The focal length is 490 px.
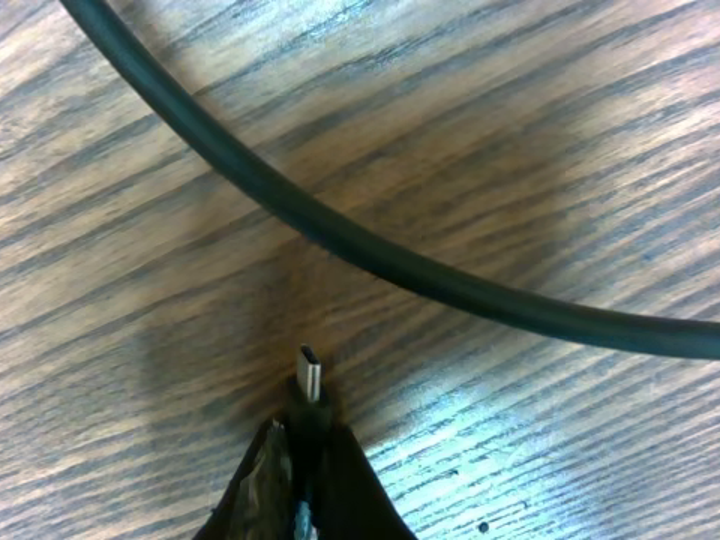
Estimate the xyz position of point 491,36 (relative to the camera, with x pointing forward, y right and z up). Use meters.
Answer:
(0.077, 0.020, 0.036)

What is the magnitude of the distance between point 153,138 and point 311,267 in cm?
3.5

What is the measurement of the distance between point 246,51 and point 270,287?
40mm

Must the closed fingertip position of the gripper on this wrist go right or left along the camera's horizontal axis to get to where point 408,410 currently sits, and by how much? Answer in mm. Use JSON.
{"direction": "right", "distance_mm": 17}

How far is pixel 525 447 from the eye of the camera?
0.326 ft

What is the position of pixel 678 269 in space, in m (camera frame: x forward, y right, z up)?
(0.089, 0.055, 0.000)

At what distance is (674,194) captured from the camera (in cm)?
8.5

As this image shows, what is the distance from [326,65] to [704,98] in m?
0.060

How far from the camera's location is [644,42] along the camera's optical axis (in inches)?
3.08

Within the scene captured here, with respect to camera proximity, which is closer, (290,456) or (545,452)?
(290,456)

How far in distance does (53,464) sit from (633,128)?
12.9 cm

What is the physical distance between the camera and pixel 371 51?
7.7 cm

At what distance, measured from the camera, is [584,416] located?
0.098 metres

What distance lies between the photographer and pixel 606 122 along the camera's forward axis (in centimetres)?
8.2

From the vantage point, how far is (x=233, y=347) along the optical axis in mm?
92

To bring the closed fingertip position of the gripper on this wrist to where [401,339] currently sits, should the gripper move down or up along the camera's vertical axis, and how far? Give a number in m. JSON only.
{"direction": "up", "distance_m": 0.021}

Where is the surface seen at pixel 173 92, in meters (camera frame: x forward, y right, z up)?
(0.077, -0.031, 0.029)

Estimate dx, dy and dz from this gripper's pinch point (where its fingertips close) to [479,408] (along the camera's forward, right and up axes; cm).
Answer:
(0.2, 3.1, 0.7)

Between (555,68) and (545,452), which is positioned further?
(545,452)

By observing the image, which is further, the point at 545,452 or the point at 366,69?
the point at 545,452

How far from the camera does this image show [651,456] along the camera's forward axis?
101 mm

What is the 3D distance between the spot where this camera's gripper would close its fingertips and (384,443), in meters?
0.013

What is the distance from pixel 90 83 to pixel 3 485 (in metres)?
0.089

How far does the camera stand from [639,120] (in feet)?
0.268

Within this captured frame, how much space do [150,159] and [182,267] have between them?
2.0cm
